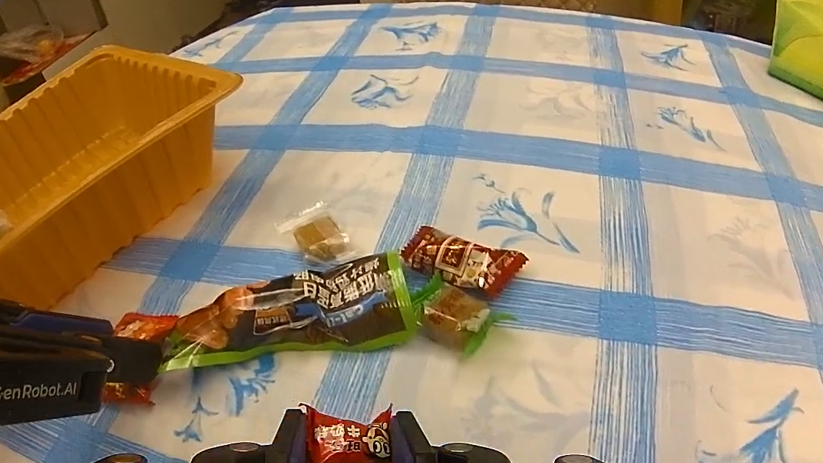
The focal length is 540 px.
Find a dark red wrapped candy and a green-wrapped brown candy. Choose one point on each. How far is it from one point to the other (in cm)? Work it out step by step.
Dark red wrapped candy: at (462, 258), depth ≈ 22.8 cm
Green-wrapped brown candy: at (455, 319), depth ≈ 20.8 cm
Gap in the image plane ≈ 2.6 cm
Depth gap = 22.8 − 20.8 = 2.0 cm
Distance = √(gap in the image plane² + depth gap²) = √(2.6² + 2.0²) = 3.3 cm
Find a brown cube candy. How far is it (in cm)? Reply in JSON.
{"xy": [321, 236], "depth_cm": 25.9}
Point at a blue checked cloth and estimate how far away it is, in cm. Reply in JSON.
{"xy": [639, 229], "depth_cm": 24.0}
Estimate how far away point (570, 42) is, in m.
0.384
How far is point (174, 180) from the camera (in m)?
0.297
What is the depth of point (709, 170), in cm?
26.0
